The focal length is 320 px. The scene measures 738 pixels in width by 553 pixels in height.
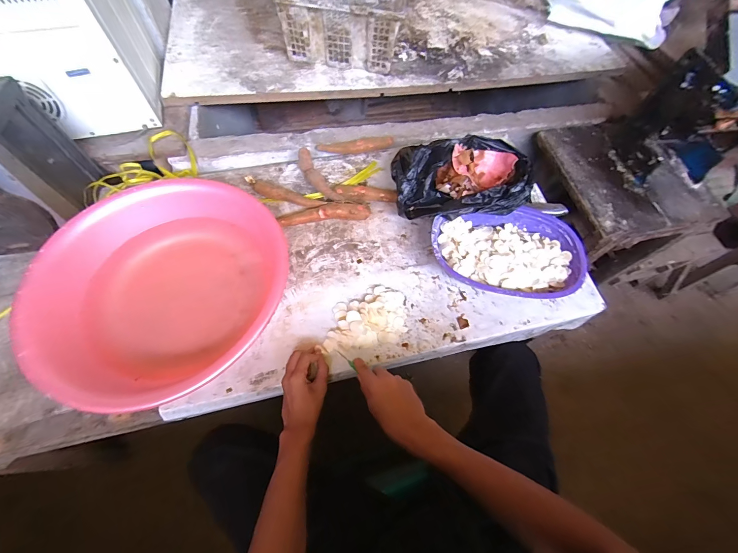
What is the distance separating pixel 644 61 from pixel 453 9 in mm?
900

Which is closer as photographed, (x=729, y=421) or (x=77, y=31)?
(x=77, y=31)

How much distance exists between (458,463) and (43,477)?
1824mm

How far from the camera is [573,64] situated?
1025 millimetres

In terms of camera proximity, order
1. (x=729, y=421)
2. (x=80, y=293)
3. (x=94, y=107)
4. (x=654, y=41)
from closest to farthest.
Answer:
(x=80, y=293)
(x=94, y=107)
(x=654, y=41)
(x=729, y=421)

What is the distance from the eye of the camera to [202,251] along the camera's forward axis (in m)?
0.660

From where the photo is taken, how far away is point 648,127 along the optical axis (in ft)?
2.496

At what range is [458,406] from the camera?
3.709 ft

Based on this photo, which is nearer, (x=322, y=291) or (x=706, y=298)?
(x=322, y=291)

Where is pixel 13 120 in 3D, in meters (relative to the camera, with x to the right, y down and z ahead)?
(-0.640, -0.280, 0.567)

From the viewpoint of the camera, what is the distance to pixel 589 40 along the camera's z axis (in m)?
1.095

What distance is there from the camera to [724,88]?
0.580 metres

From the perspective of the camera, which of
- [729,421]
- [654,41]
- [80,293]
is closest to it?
[80,293]

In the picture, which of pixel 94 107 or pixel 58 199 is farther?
pixel 94 107

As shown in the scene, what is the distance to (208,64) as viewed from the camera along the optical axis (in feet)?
2.939

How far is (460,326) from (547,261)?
0.229 m

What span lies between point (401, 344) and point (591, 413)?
1159mm

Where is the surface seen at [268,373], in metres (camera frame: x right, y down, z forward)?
(-0.183, 0.177, 0.575)

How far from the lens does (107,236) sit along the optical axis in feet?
1.967

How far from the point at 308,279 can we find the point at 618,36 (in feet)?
4.529

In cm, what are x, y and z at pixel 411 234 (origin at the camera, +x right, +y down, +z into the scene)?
(9.9, -9.7, 72.9)

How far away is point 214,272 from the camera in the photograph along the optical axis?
65.7cm

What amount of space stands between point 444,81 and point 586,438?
145.9 centimetres
